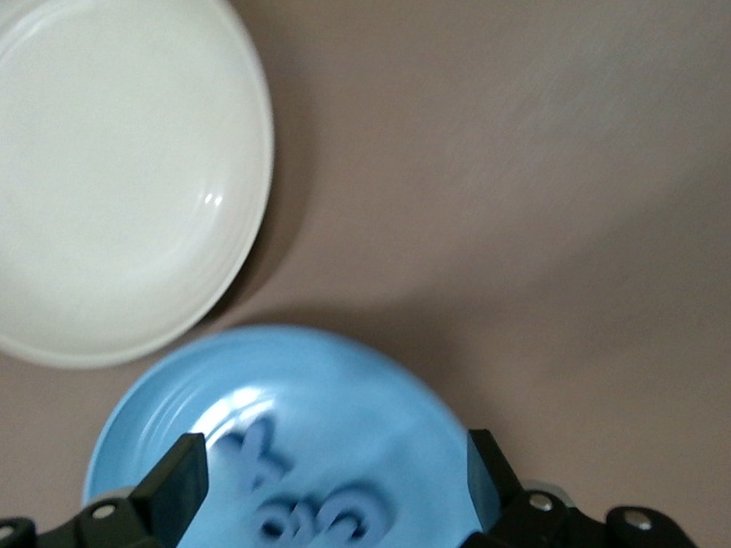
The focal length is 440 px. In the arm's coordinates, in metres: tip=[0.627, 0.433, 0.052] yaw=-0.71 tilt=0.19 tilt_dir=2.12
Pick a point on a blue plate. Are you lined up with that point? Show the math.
Blue plate: at (328, 442)
Where the gripper would land: (363, 393)
Gap right in the picture: about -0.018 m
Gap up in the picture: about -0.025 m
Picture right, in the arm's axes = (cos(yaw), sin(yaw)) = (cos(-0.71), sin(-0.71)) = (0.758, -0.652)
Picture up, in the arm's axes = (-sin(yaw), cos(yaw)) = (0.652, 0.758)
Move = gap right * picture right + gap up * picture up = -0.018 * (0.758, -0.652) + (-0.025) * (0.652, 0.758) = (-0.030, -0.007) m
New position = tip + move = (0.627, 0.433) + (-0.030, -0.007) = (0.597, 0.426) m
Distance to move = sqrt((-0.030)^2 + (-0.007)^2) = 0.031 m
Lined up (within 0.02 m)? 0.031 >= 0.02, so no
